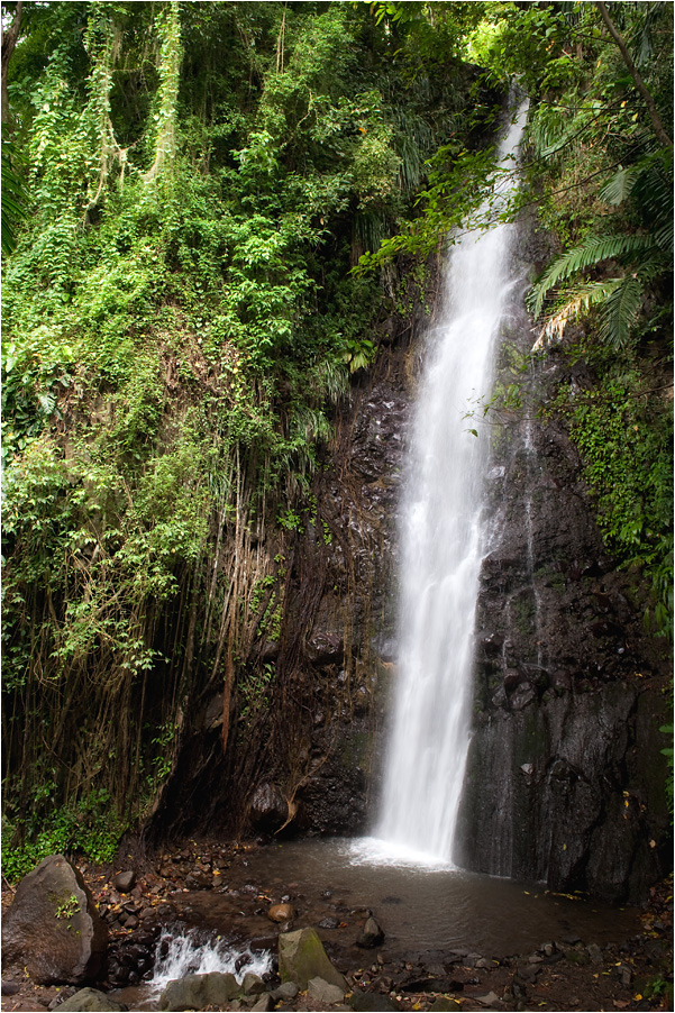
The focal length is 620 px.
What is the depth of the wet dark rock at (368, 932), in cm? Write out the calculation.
Edge pixels: (370, 916), (370, 948)
Real span ≈ 25.5 cm
Span in pixels = 948 − 916 = 32 px
Depth = focal length × real span / span in pixels = 620 × 25.5 / 32 = 494.1 cm
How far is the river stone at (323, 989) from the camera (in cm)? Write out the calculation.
Edge pixels: (306, 991), (343, 991)
Real span ≈ 25.9 cm
Span in pixels = 343 − 306 = 37 px
Depth = focal length × real span / span in pixels = 620 × 25.9 / 37 = 434.0 cm
